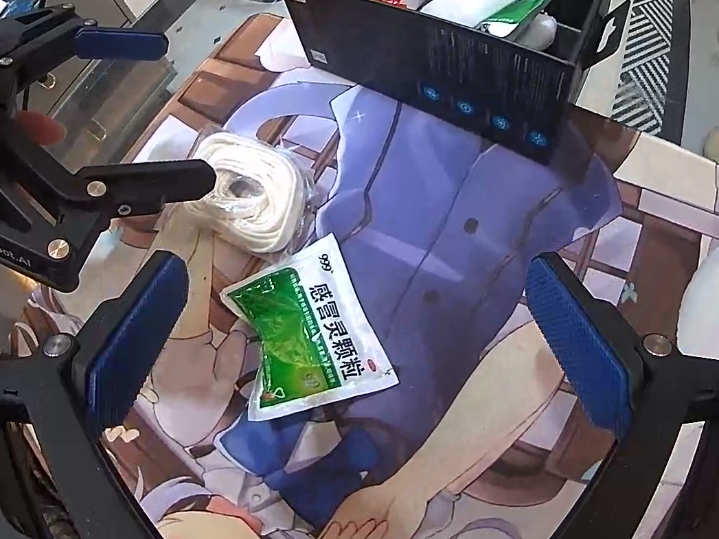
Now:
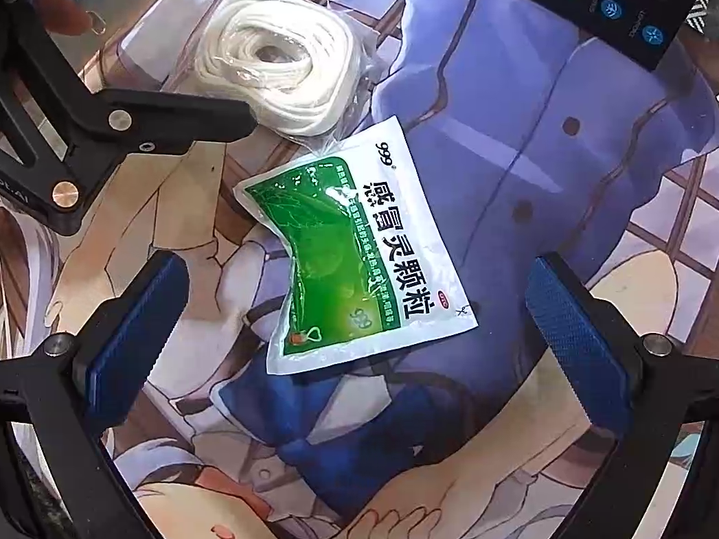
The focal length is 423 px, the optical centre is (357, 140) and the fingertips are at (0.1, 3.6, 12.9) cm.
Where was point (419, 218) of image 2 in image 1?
[351, 308]
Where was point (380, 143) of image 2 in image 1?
[321, 254]
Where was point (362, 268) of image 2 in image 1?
[310, 345]
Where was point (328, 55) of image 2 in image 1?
[279, 191]
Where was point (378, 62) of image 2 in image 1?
[319, 190]
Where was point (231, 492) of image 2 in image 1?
[232, 514]
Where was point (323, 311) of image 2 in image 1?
[284, 376]
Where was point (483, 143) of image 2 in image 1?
[398, 248]
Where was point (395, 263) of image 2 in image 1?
[333, 341]
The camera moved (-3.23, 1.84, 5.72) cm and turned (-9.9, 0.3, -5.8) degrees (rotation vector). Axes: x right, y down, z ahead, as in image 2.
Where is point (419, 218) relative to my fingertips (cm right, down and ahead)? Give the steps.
In image 1: (351, 308)
Lens distortion: small
Corrected for the turn = (351, 308) rotated by (9.9, -0.3, 5.8) degrees = (337, 227)
Parallax in x = 337 - 419 = -82 px
Pixels from centre = 337 - 357 = -20 px
Depth = (focal length * move right - pixels from centre * move ahead) / parallax = (423 * (-3.23) - (-20) * 5.72) / (-82) = (-1366.29 - (-114.4)) / (-82) = -1251.89 / (-82) = 15.3 cm
Right of the camera = (x - centre x) * depth / focal length = (419 - 357) * 15.3 / 423 = 2.2 cm
Down from the camera = (y - centre y) * depth / focal length = (218 - 140) * 15.3 / 423 = 2.8 cm
Offset = (right, down, depth) - fingertips = (2.2, 2.8, 15.3) - (0.1, 3.6, 12.9) = (2.1, -0.8, 2.4) cm
Would closing now pinch that exact spot? no
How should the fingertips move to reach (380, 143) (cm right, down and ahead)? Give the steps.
In image 1: (321, 254)
Lens distortion: small
Corrected for the turn = (321, 254) rotated by (9.9, -0.3, 5.8) degrees = (312, 174)
Parallax in x = 312 - 380 = -68 px
Pixels from centre = 312 - 357 = -45 px
Depth = (focal length * move right - pixels from centre * move ahead) / parallax = (423 * (-3.23) - (-45) * 5.72) / (-68) = (-1366.29 - (-257.4)) / (-68) = -1108.89 / (-68) = 16.3 cm
Right of the camera = (x - centre x) * depth / focal length = (380 - 357) * 16.3 / 423 = 0.9 cm
Down from the camera = (y - centre y) * depth / focal length = (143 - 140) * 16.3 / 423 = 0.1 cm
Offset = (right, down, depth) - fingertips = (0.9, 0.1, 16.3) - (0.1, 3.6, 12.9) = (0.8, -3.5, 3.4) cm
Would closing now pinch that exact spot? no
